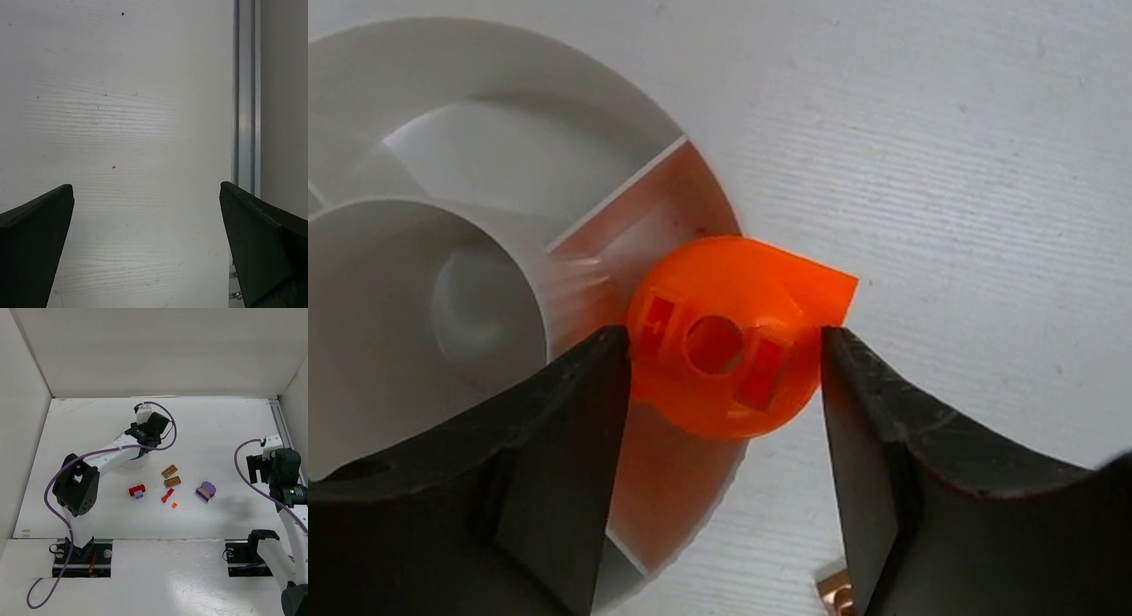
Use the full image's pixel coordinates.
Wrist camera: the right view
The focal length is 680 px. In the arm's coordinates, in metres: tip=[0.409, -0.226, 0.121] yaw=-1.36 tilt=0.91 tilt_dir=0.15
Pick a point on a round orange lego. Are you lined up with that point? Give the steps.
Round orange lego: pixel (739, 337)
Spot straight below the gripper: (720, 340)
Error right in the picture ≈ 0.004 m
Error up in the picture ≈ 0.002 m
Picture right, in the arm's axes = (cos(yaw), sin(yaw)) = (cos(-1.36), sin(-1.36)) = (0.209, -0.978)
Picture up, in the arm's axes = (-sin(yaw), cos(yaw)) = (0.978, 0.209)
Move = error right · picture right + error up · picture up = 0.004 · (0.209, -0.978) + 0.002 · (0.978, 0.209) = (0.003, -0.003) m
Target = tip + move = (0.409, -0.226) + (0.003, -0.003) = (0.412, -0.229) m
Distance to move = √(0.003² + (-0.003)²) = 0.004 m
Lined up (within 0.02 m)? 0.004 < 0.02, so yes
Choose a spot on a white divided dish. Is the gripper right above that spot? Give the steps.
White divided dish: pixel (445, 36)
Spot straight below the gripper: (720, 340)
Error right in the picture ≈ -0.063 m
Error up in the picture ≈ 0.072 m
Picture right, in the arm's axes = (cos(yaw), sin(yaw)) = (cos(-1.36), sin(-1.36)) = (0.209, -0.978)
Picture up, in the arm's axes = (-sin(yaw), cos(yaw)) = (0.978, 0.209)
Move = error right · picture right + error up · picture up = -0.063 · (0.209, -0.978) + 0.072 · (0.978, 0.209) = (0.057, 0.077) m
Target = tip + move = (0.409, -0.226) + (0.057, 0.077) = (0.466, -0.149) m
Distance to move = √(0.057² + 0.077²) = 0.096 m
Lined up (within 0.02 m)? 0.096 ≥ 0.02, so no
